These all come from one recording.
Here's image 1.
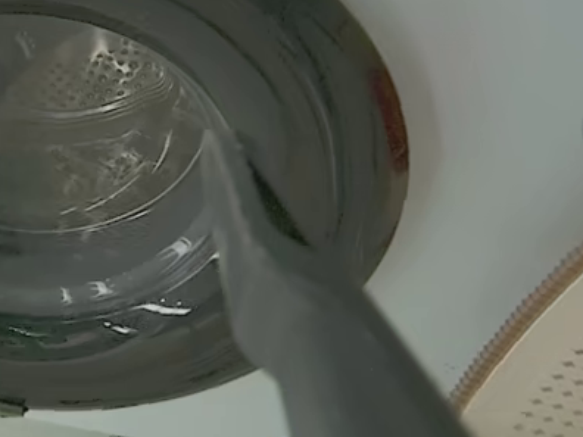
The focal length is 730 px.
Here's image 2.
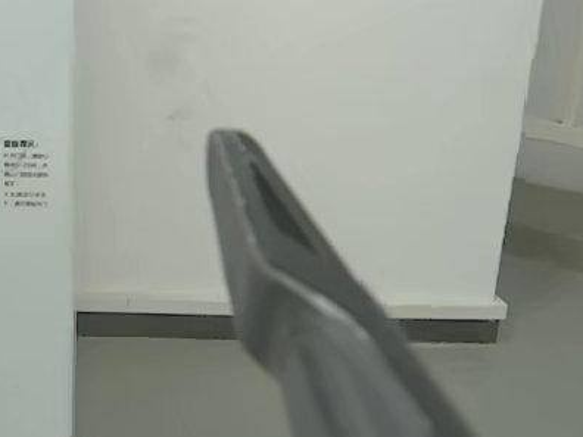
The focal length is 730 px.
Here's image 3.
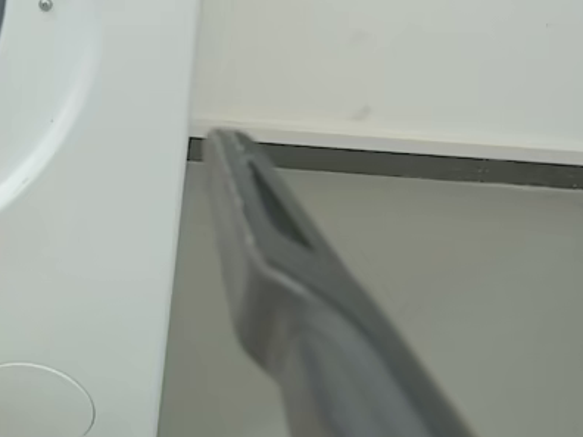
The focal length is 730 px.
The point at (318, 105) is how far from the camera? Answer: Approx. 45.9 in.
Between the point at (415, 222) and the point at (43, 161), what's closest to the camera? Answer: The point at (43, 161).
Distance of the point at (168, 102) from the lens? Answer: Approx. 19.0 in.
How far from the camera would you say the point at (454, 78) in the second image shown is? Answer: Approx. 45.4 in.
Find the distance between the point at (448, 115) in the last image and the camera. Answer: Approx. 47.4 in.
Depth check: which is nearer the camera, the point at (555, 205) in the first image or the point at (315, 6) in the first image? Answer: The point at (315, 6) in the first image.
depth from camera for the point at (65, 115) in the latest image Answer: Approx. 19.2 in.
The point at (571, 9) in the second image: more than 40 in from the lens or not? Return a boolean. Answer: True
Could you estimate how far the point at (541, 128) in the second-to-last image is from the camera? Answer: Approx. 67.4 in.
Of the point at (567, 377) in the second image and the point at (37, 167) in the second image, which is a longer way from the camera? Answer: The point at (567, 377) in the second image.
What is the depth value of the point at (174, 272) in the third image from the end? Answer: Approx. 24.8 in.
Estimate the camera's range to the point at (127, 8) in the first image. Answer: Approx. 15.5 in.
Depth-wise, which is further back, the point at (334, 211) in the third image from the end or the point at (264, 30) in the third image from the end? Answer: The point at (334, 211) in the third image from the end.
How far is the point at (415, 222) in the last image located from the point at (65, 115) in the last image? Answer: Approx. 29.5 in.
